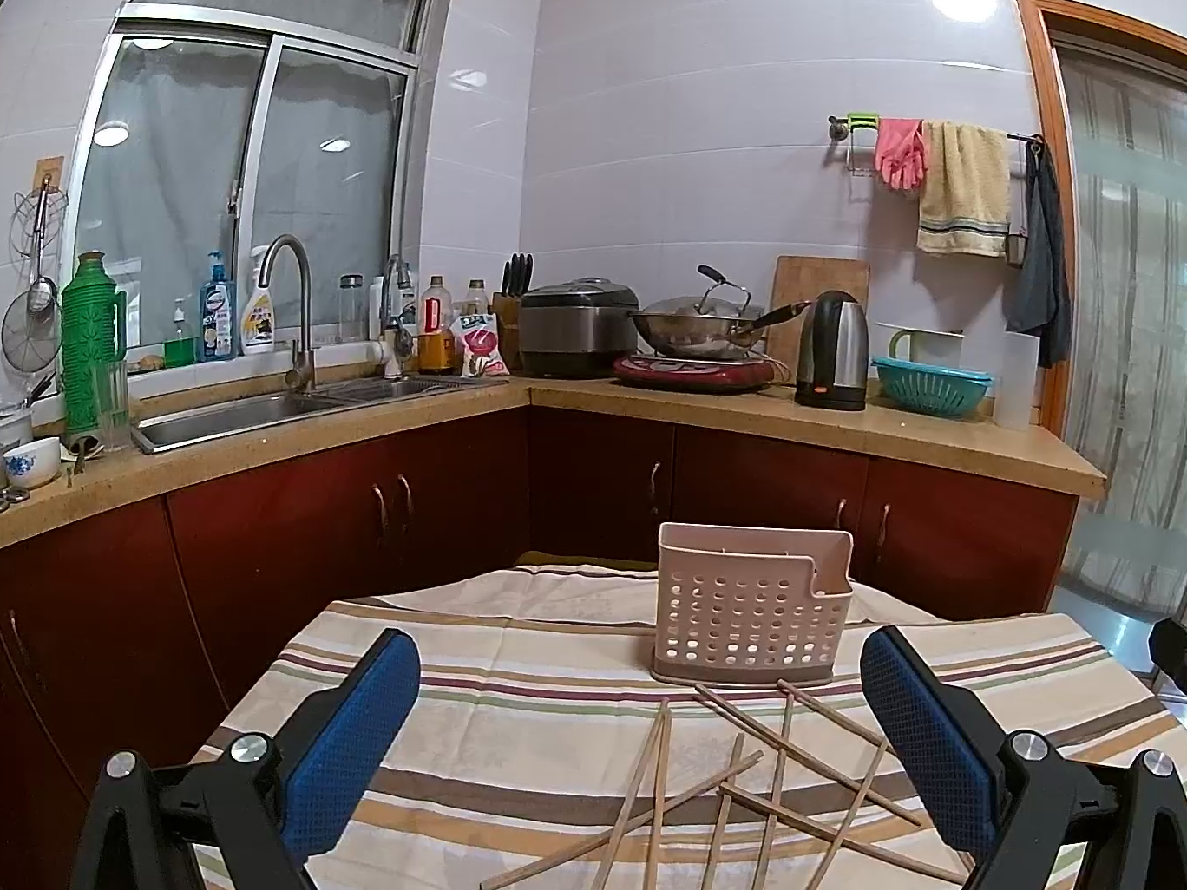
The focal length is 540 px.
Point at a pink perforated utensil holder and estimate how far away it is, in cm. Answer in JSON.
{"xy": [750, 604], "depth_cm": 46.1}
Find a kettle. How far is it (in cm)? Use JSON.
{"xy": [831, 372], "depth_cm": 96.1}
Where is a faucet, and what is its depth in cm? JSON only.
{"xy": [301, 376], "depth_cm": 104.2}
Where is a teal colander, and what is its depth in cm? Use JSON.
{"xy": [947, 392], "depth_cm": 96.7}
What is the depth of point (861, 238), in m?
1.22
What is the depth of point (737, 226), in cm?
138.5
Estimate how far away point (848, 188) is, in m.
1.20
